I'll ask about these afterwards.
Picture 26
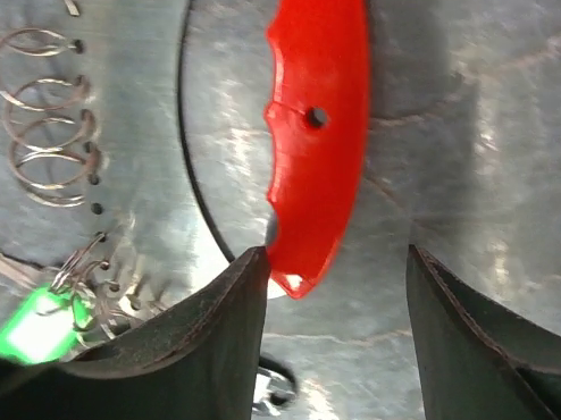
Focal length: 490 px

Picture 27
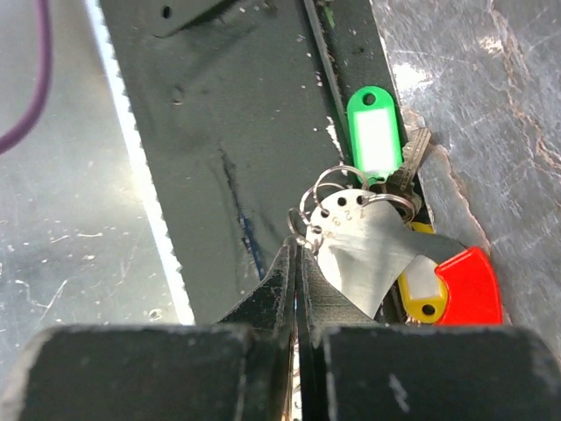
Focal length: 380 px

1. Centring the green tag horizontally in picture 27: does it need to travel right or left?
left
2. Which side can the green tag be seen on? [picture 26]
left
